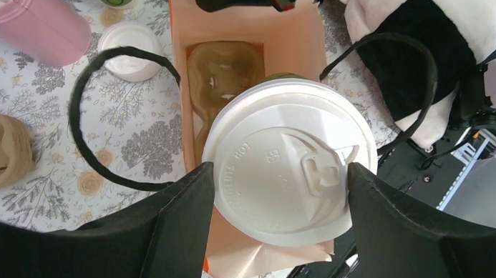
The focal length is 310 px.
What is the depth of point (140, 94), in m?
0.521
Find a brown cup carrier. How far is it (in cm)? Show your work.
Location: (7, 151)
Edge pixels: (8, 116), (8, 185)
Apparent span = 185 − 116 = 69 px
True span ≈ 9.6 cm
Depth = focal length × true span / apparent span = 310 × 9.6 / 69 = 43.1 cm
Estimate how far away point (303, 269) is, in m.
0.487
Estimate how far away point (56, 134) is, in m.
0.498
